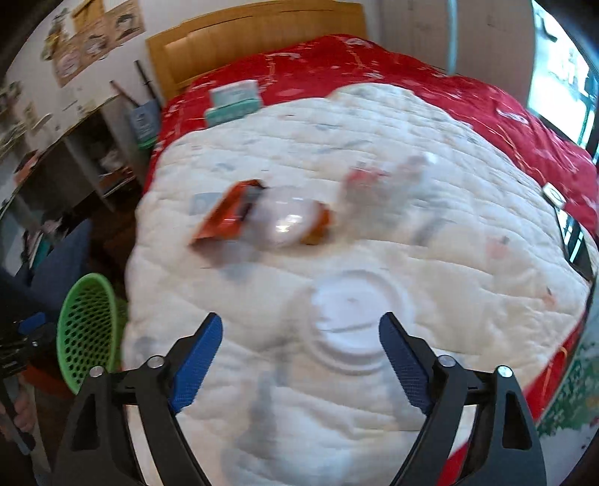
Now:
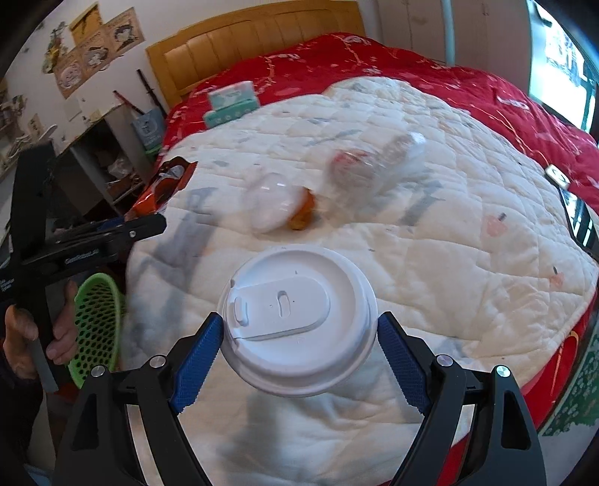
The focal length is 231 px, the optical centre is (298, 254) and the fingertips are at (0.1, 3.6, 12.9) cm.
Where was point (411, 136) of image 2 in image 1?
[426, 156]
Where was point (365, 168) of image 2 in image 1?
[383, 188]
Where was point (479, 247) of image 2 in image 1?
[483, 269]
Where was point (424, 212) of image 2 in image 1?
[435, 233]
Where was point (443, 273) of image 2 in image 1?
[450, 293]
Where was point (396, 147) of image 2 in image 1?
[412, 168]
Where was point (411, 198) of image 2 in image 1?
[420, 217]
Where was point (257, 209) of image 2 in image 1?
[273, 223]
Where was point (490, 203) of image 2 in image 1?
[494, 226]
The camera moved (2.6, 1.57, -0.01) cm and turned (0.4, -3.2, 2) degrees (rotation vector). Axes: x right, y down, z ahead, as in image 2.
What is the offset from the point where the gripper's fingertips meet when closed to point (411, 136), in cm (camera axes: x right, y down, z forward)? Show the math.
Match in image 1: (426, 156)
Lens distortion: too large to triangulate
Estimated depth: about 19.3 cm
Right of the camera: about 11.6 cm
Down from the camera: about -12.1 cm
Offset = (right, down, depth) - fingertips = (11.6, -12.1, 19.3) - (0.1, 3.6, 12.9) = (11.5, -15.7, 6.4) cm
If I closed now, would that point be between the fingertips? no
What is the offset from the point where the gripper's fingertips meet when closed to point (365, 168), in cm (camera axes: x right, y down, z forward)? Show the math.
Match in image 1: (383, 188)
Lens distortion: small
Without the rotation = (383, 188) rotated by (-0.4, 3.2, -2) degrees = (395, 185)
Disparity in x = 395 - 365 = 30 px
Pixels from centre = 395 - 298 = 97 px
Depth = (focal length * move right - pixels from centre * move ahead) / disparity = (231 * 2.6 - 97 * (-0.01)) / 30 = (600.6 - (-0.97)) / 30 = 601.57 / 30 = 20.1 cm
Right of the camera: about 6.3 cm
Down from the camera: about -8.1 cm
Offset = (right, down, depth) - fingertips = (6.3, -8.1, 20.1) - (0.1, 3.6, 12.9) = (6.2, -11.7, 7.2) cm
If I closed now, would that point be between the fingertips? no
